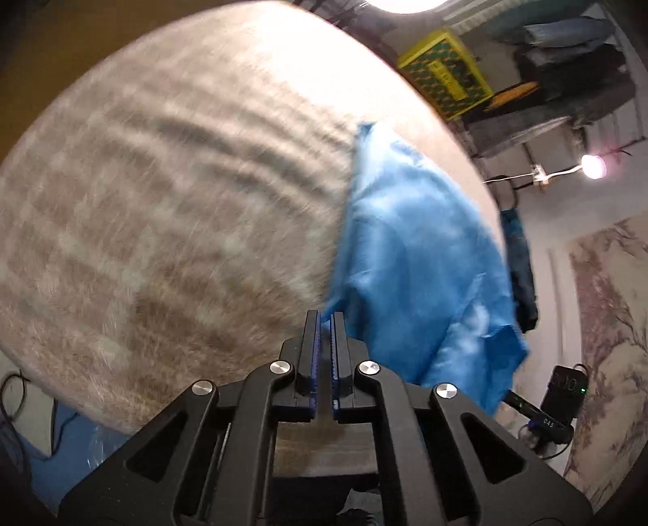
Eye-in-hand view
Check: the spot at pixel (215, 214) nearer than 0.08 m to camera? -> No
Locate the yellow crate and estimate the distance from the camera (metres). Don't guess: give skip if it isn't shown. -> (446, 77), 0.743 m
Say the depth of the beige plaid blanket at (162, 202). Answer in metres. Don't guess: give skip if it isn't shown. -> 0.124 m
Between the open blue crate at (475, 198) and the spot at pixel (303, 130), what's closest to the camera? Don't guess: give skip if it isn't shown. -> skip
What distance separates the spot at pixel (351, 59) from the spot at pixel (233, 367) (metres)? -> 0.481 m
